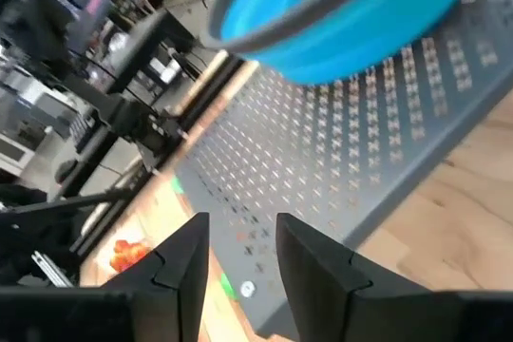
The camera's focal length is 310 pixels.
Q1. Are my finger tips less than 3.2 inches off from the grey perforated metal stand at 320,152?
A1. no

